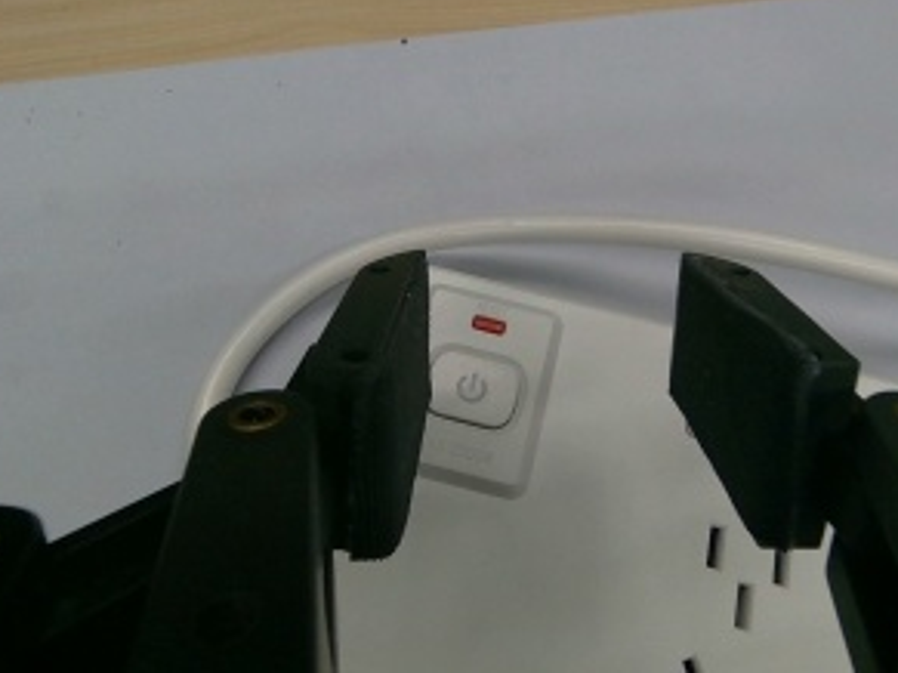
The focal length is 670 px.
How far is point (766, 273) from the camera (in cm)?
17.5
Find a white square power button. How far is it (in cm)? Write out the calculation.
Position in the image: (492, 331)
Endpoints: (458, 484), (498, 284)
Size in pixels = √((498 - 458)² + (484 - 284)²) = 204 px
True size ≈ 4.1 cm
Distance = focal length × true size / size in pixels = 670 × 4.1 / 204 = 13.5 cm
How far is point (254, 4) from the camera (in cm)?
22.5
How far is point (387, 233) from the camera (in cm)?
16.1
